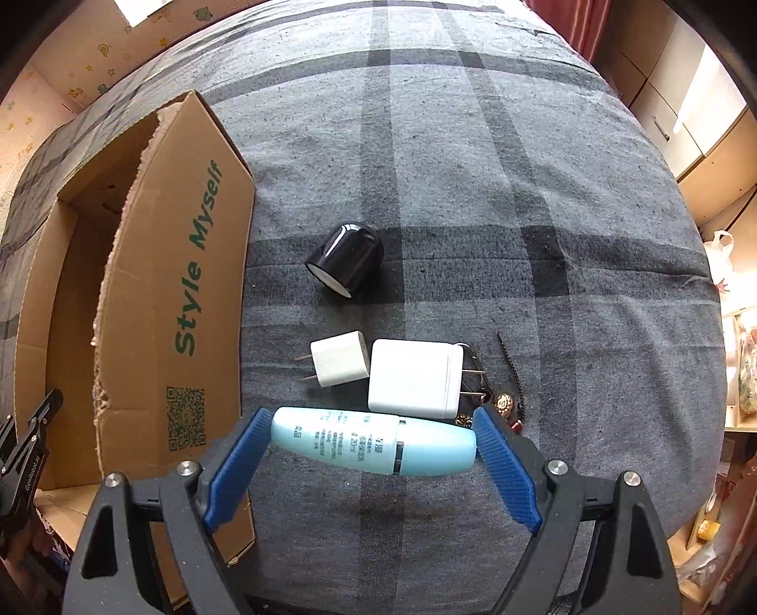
<question>How far apart are the grey plaid woven bedcover seen at (473, 166) and the glossy black cylindrical cap seen at (344, 259) in real space, point to point (cm)?</question>
<answer>~13.2 centimetres</answer>
<question>Determine the physical width of the small white plug adapter seen at (338, 360). Report lengths in cm.</question>
<answer>~3.1 centimetres</answer>
<question>How far back from the lens is the larger white charger block seen at (414, 376) (cm)?</question>
<answer>~15.4 centimetres</answer>
<question>From this vantage point, how far off is the small white plug adapter seen at (338, 360) (cm)?</question>
<answer>~16.1 centimetres</answer>
<question>Estimate depth: the glossy black cylindrical cap seen at (344, 259). Report lengths in cm.</question>
<answer>~16.4 centimetres</answer>
